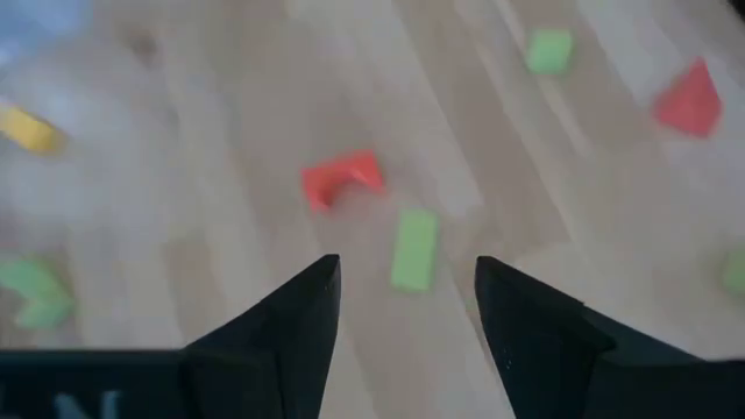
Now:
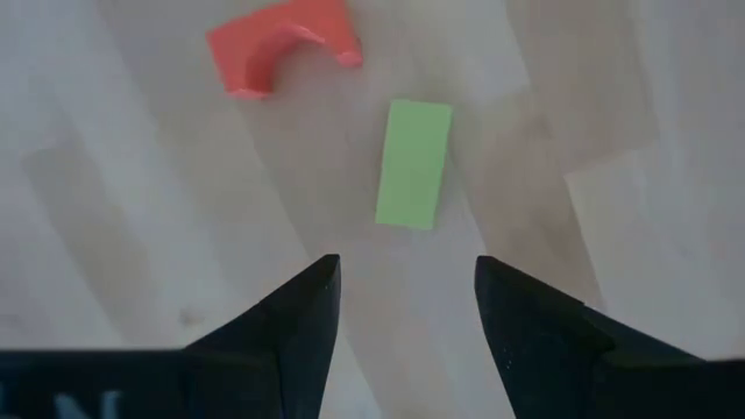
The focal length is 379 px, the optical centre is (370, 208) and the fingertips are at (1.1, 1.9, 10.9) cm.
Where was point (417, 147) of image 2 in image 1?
[416, 237]
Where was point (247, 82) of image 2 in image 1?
[318, 199]
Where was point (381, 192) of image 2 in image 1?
[394, 265]
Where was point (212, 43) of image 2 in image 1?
[304, 176]
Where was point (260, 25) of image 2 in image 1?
[332, 168]
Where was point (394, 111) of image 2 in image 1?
[403, 217]
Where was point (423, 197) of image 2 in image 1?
[420, 268]
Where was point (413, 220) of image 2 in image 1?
[414, 282]
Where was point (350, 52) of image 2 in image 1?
[380, 186]
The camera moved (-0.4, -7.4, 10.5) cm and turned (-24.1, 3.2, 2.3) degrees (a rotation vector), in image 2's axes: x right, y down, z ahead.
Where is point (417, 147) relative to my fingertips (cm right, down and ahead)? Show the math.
Match in image 1: (416, 237)
Lens distortion: small
Without the rotation = (416, 237) rotated by (24.1, -3.2, -2.3) degrees = (394, 71)
Shift in y = 71 - 147 = -76 px
Pixels from centre = 71 - 208 = -137 px
Depth = (focal length * move down - pixels from centre * move ahead) / shift = (379 * (-7.4) - (-137) * 10.5) / (-76) = (-2804.6 - (-1438.5)) / (-76) = -1366.1 / (-76) = 18.0 cm
Right of the camera = (x - centre x) * depth / focal length = (417 - 370) * 18.0 / 379 = 2.2 cm
Down from the camera = (y - centre y) * depth / focal length = (147 - 208) * 18.0 / 379 = -2.9 cm
Offset = (right, down, depth) - fingertips = (2.2, -2.9, 18.0) - (1.1, 1.9, 10.9) = (1.1, -4.8, 7.1) cm
If I closed now, would that point be between the fingertips? no
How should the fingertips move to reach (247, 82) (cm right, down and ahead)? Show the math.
Match in image 1: (318, 199)
Lens distortion: small
Without the rotation = (318, 199) rotated by (24.1, -3.2, -2.3) degrees = (285, 30)
Shift in y = 30 - 82 = -52 px
Pixels from centre = 30 - 208 = -178 px
Depth = (focal length * move down - pixels from centre * move ahead) / shift = (379 * (-7.4) - (-178) * 10.5) / (-52) = (-2804.6 - (-1869)) / (-52) = -935.6 / (-52) = 18.0 cm
Right of the camera = (x - centre x) * depth / focal length = (247 - 370) * 18.0 / 379 = -5.8 cm
Down from the camera = (y - centre y) * depth / focal length = (82 - 208) * 18.0 / 379 = -6.0 cm
Offset = (right, down, depth) - fingertips = (-5.8, -6.0, 18.0) - (1.1, 1.9, 10.9) = (-6.9, -7.9, 7.1) cm
If I closed now, would that point be between the fingertips? no
